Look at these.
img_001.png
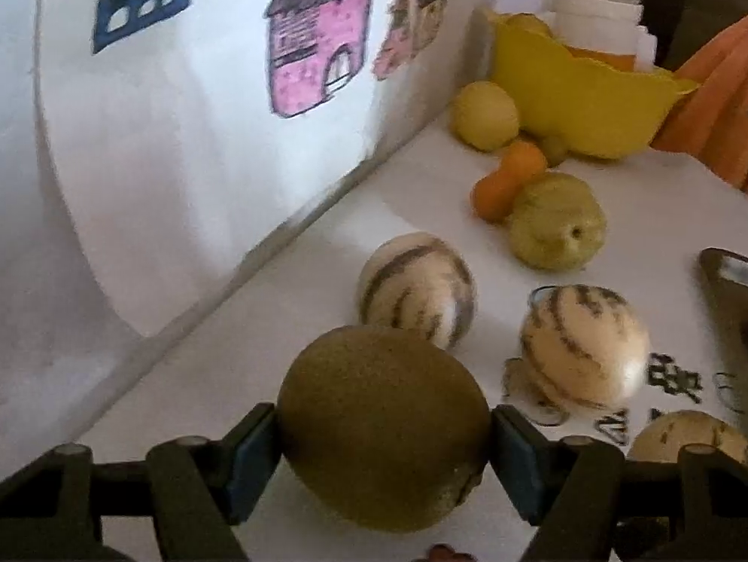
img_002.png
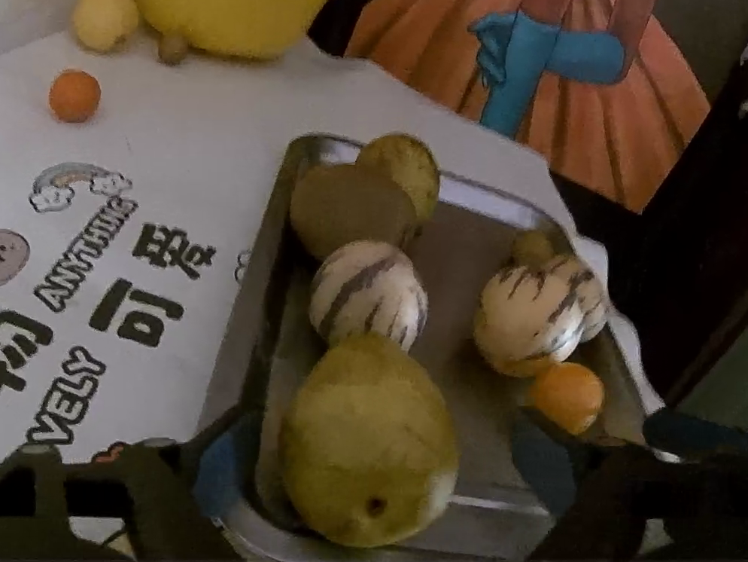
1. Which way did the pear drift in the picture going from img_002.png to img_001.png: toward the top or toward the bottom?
toward the top
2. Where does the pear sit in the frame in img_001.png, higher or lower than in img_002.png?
higher
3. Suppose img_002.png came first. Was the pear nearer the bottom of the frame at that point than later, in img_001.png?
yes
